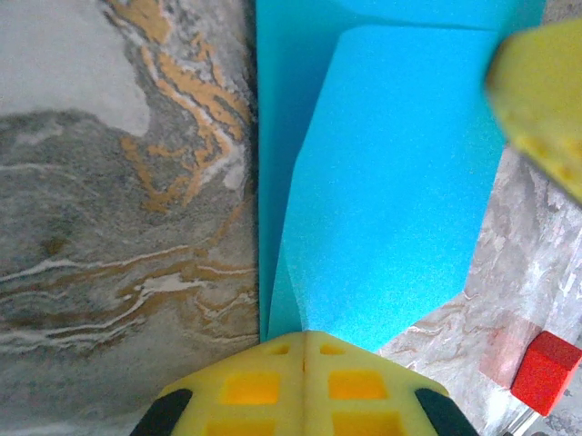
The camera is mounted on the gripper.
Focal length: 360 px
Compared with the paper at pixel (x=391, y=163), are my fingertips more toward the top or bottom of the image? Bottom.
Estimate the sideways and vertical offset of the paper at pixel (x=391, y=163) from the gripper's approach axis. 0.022 m to the right, 0.046 m up.
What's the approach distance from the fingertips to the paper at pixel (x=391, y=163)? Around 0.015 m.
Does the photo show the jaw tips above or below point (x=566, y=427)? Above.
